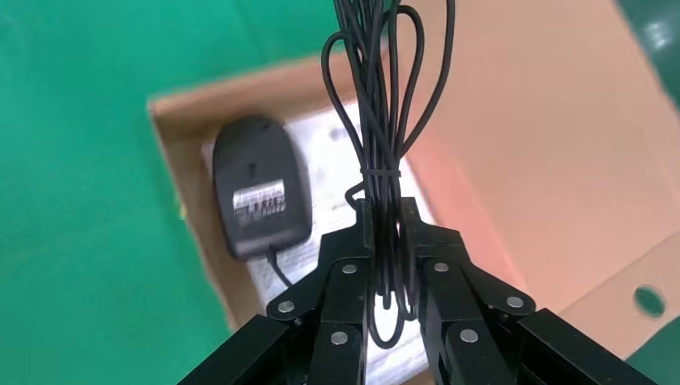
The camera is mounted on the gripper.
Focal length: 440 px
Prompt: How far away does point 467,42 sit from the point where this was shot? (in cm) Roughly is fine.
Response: 33 cm

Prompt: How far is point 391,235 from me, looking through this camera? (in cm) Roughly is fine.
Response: 14 cm

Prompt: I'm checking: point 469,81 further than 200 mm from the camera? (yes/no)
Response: yes

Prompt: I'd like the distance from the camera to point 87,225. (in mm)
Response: 288 mm

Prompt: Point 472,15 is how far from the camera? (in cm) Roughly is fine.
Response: 34 cm

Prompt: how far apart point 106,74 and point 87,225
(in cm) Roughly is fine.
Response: 11 cm

